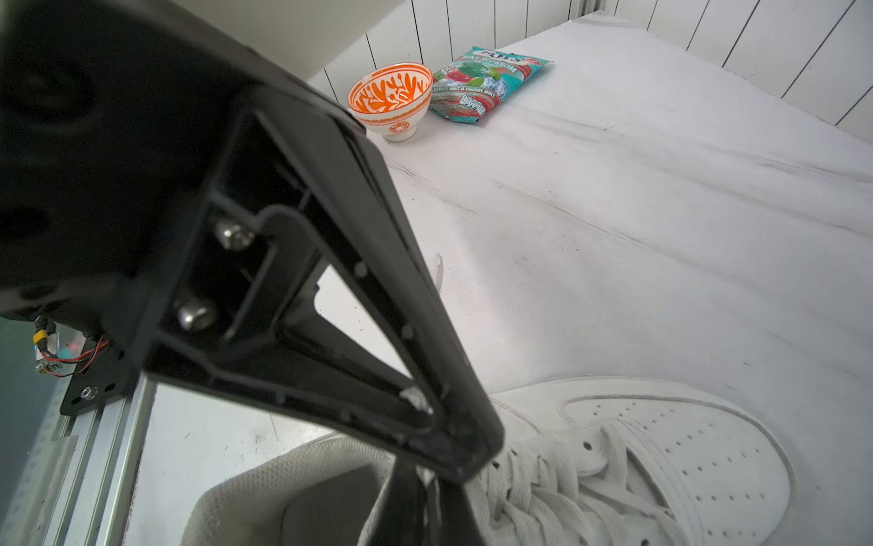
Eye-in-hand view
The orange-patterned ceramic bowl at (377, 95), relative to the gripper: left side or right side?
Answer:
left
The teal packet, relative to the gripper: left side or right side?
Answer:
right
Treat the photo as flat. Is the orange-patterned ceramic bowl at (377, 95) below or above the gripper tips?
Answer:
above
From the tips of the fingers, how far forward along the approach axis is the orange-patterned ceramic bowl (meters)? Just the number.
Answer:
0.43
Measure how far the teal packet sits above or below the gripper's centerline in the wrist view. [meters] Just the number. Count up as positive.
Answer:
0.12
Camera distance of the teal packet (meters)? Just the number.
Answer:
0.41
